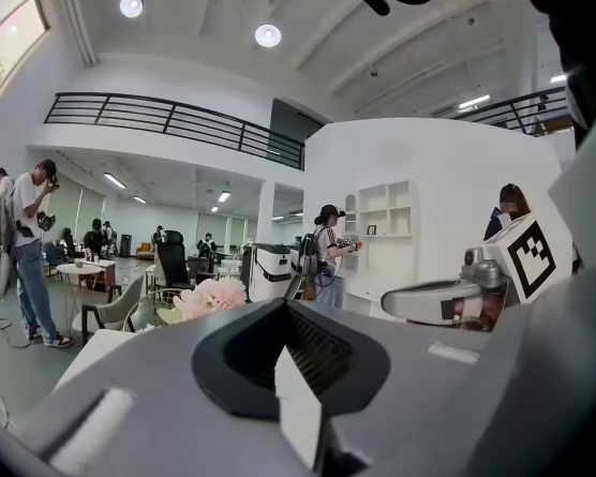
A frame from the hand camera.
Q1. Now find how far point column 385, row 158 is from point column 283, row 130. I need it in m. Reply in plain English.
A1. approx 3.54 meters

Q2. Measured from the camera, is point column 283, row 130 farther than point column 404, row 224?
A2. Yes.

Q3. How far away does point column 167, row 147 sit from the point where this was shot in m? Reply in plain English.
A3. Approximately 2.00 meters.

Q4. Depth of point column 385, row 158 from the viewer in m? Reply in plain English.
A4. Estimated at 2.05 meters.

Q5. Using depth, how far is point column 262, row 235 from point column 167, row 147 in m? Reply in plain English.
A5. roughly 2.38 meters

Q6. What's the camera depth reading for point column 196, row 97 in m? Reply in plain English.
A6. It's roughly 2.27 meters from the lens.

